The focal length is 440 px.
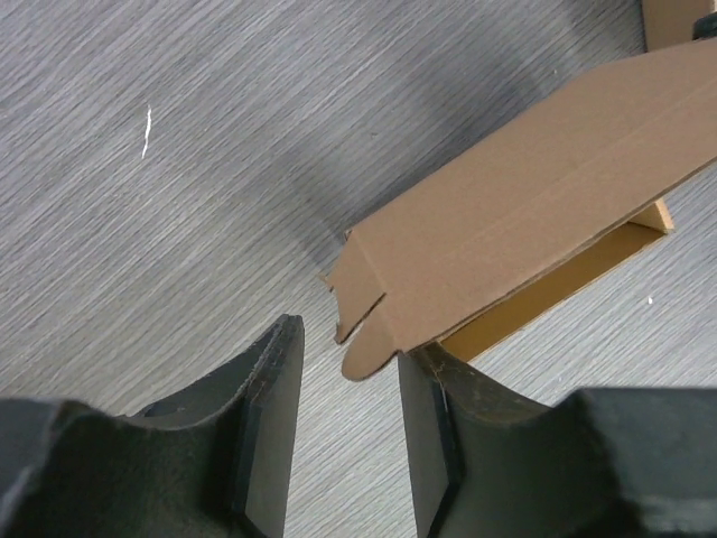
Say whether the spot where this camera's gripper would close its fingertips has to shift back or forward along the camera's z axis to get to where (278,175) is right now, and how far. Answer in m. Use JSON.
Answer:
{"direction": "forward", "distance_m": 0.077}

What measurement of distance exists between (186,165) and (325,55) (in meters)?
0.089

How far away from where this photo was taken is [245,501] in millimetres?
72

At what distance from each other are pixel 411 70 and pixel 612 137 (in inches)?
5.08

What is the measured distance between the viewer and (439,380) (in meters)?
0.089

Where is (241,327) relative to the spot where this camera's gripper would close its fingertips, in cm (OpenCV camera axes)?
(-6.0, 1.2, 8.7)

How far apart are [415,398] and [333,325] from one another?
13.6 centimetres

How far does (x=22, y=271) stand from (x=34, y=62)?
102mm

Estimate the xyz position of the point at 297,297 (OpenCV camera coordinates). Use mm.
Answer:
(-33, 14, 237)

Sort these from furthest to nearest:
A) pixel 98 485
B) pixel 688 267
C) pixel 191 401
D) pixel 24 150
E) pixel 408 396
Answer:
1. pixel 688 267
2. pixel 24 150
3. pixel 408 396
4. pixel 191 401
5. pixel 98 485

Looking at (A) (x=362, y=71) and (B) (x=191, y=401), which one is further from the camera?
(A) (x=362, y=71)

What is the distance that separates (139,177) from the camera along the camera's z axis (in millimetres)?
220

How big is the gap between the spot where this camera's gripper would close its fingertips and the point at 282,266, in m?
0.095

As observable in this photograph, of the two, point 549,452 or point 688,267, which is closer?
point 549,452

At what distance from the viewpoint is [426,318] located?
111mm

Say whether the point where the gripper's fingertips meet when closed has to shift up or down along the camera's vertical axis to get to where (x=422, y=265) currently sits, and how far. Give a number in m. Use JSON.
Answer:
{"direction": "up", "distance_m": 0.020}

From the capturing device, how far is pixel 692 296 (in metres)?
0.258

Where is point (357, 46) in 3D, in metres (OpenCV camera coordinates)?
(-0.001, -0.113, 0.221)

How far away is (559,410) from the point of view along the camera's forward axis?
40 mm

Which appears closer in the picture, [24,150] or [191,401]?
[191,401]

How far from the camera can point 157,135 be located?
218 mm

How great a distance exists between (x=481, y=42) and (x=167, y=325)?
0.221m

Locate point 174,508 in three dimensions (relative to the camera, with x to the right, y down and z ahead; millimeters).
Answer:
(-22, 28, 52)

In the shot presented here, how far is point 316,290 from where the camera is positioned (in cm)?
23.7

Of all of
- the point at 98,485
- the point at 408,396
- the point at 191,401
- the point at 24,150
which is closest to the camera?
the point at 98,485

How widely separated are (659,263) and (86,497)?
29.4cm

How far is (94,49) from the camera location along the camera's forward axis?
0.687 ft
